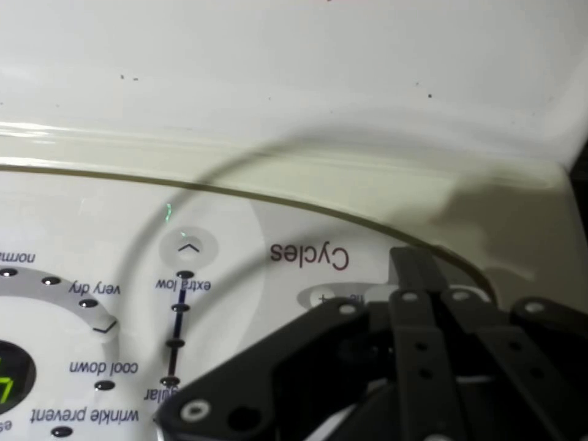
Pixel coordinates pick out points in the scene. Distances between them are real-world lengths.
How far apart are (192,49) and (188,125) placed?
3.3 centimetres

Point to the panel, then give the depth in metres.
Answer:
(218, 245), 0.175 metres

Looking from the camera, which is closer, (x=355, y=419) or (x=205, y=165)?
(x=355, y=419)

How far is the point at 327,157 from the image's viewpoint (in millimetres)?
201

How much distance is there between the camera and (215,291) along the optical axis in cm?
16.8

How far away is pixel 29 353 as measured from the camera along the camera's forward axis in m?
0.156

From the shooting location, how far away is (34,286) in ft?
0.541

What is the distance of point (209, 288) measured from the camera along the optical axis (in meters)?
0.168

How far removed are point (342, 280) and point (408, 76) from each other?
3.46 inches

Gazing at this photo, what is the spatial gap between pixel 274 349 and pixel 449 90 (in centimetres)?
13.7

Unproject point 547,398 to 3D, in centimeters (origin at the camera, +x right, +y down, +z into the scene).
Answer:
(4.5, 3.2, 7.7)

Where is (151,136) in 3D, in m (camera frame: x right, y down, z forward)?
(-0.061, -0.036, 0.200)

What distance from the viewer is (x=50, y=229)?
17.4cm

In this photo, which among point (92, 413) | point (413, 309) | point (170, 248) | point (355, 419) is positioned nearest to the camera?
point (355, 419)

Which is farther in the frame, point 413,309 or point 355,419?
point 413,309

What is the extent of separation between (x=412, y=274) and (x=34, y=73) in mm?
165

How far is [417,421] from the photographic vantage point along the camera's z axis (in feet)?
0.236

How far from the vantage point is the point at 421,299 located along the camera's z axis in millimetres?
124

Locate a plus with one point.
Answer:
(323, 297)
